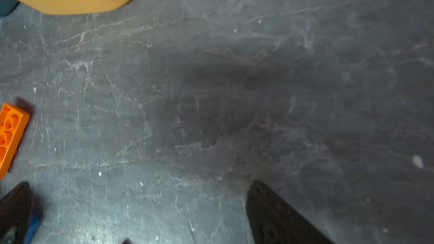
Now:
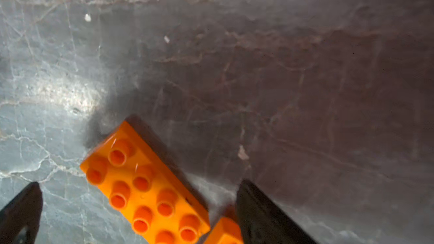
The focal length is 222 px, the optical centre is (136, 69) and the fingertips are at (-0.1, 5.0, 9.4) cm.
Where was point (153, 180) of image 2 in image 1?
out of view
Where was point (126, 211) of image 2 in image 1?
out of view
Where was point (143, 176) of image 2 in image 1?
out of view
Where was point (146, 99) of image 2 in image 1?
[134, 225]
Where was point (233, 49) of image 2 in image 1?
[177, 187]
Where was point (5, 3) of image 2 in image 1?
[59, 168]
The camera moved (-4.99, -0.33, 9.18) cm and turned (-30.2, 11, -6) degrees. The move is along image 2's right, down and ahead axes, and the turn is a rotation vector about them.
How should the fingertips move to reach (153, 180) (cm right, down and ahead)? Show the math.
In image 1: out of view, so can't triangulate
Depth by eye ≈ 10.7 cm
Right of the camera ≈ 0.8 cm
Down from the camera ≈ 5.0 cm
Offset = (right, down, depth) − fingertips = (0.8, 5.0, 10.7) − (-0.1, 5.0, 9.4) = (0.9, 0.0, 1.3) cm
Would the fingertips close on that exact spot? maybe
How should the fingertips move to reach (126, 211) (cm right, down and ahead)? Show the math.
In image 1: out of view, so can't triangulate
Depth by eye ≈ 11.3 cm
Right of the camera ≈ -0.5 cm
Down from the camera ≈ 6.8 cm
Offset = (right, down, depth) − fingertips = (-0.5, 6.8, 11.3) − (-0.1, 5.0, 9.4) = (-0.4, 1.8, 1.9) cm
Would the fingertips close on that exact spot? no
